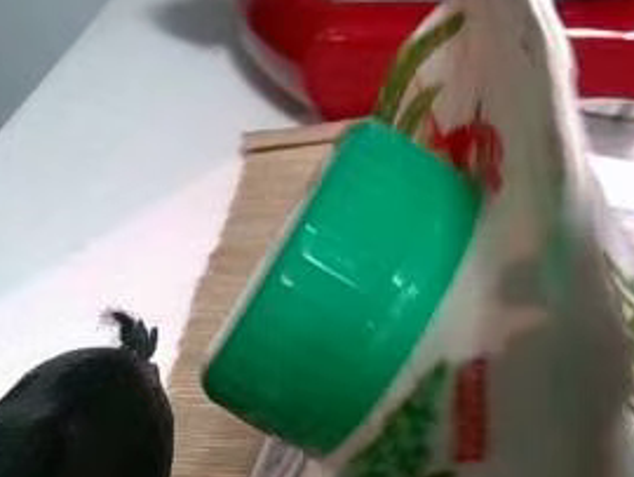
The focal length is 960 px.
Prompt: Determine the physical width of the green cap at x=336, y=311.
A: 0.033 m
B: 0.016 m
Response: B

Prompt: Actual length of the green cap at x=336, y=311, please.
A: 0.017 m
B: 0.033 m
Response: B

